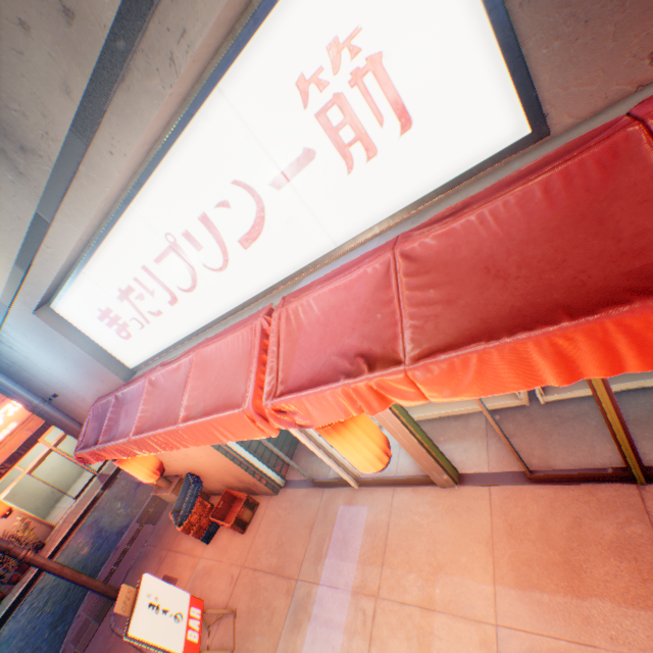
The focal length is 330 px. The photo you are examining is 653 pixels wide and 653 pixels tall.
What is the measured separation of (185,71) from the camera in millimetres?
2037

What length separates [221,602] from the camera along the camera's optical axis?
5.79 meters

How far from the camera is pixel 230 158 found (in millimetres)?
2549

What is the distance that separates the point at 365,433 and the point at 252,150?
2.57 m

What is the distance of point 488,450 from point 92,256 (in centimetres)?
583

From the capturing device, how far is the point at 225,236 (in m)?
3.06

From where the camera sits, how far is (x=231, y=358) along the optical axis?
329 centimetres

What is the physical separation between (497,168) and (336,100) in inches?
44.3

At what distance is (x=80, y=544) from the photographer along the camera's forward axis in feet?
38.9

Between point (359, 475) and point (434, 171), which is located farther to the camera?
point (359, 475)

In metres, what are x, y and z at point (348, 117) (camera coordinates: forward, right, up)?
(2.12, 0.14, 1.36)

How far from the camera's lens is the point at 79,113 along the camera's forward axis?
2.43 metres

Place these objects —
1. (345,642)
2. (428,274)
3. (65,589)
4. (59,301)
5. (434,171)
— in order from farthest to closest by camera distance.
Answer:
(65,589)
(59,301)
(345,642)
(434,171)
(428,274)

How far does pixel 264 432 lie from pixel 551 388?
13.9 feet

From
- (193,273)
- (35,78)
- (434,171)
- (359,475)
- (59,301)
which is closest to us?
(434,171)

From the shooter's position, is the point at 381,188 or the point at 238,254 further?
the point at 238,254

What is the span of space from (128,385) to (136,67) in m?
4.44

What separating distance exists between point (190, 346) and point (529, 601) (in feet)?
15.6

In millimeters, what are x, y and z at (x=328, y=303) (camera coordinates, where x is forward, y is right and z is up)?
(2551, 12, 179)

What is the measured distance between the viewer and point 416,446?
4.27 m

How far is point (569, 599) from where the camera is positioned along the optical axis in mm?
3203

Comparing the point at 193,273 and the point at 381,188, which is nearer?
the point at 381,188

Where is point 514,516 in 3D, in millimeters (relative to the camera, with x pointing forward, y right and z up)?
(3977, 2293, -2318)
